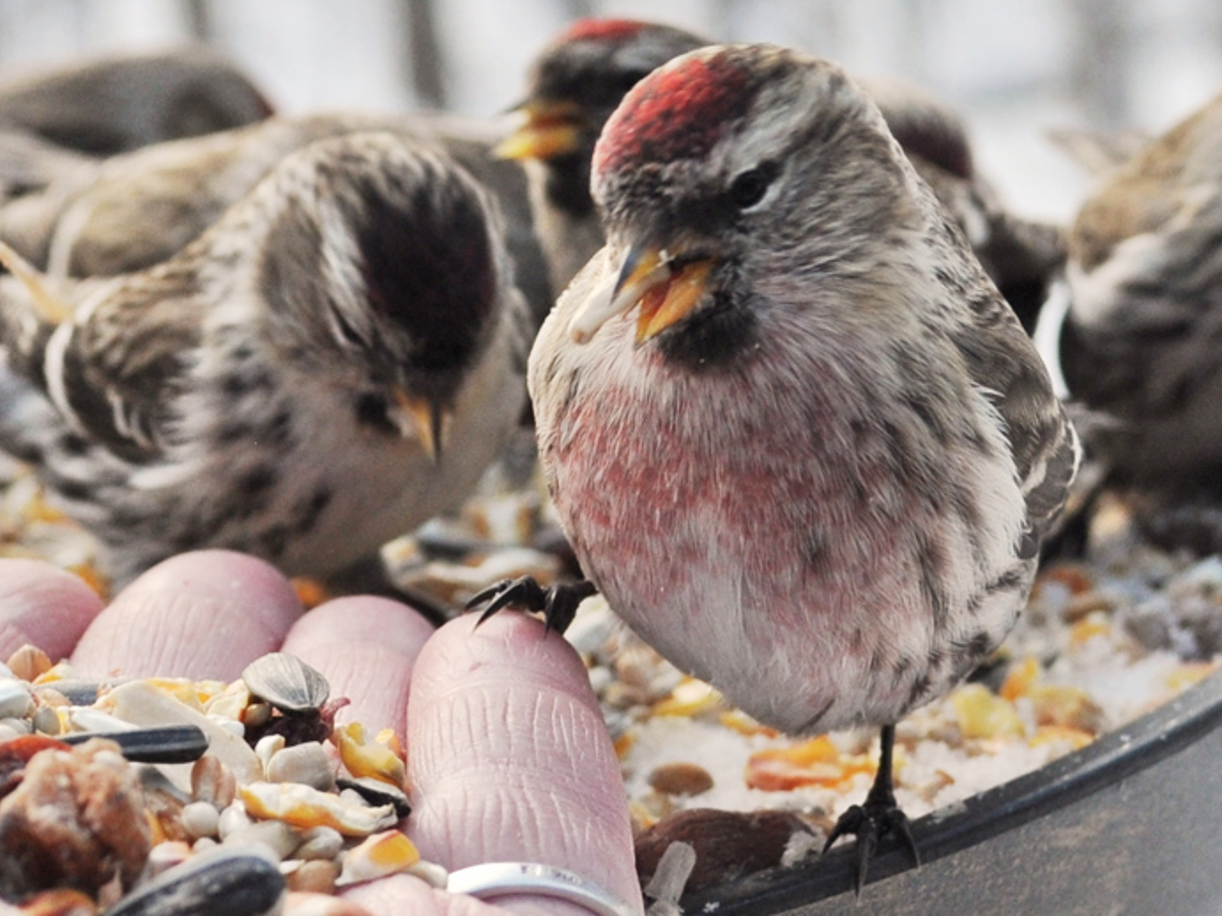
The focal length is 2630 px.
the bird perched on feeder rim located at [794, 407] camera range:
237mm
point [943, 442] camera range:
240mm
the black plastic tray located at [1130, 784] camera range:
247mm
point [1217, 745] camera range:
254mm
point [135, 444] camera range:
326mm
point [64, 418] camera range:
336mm
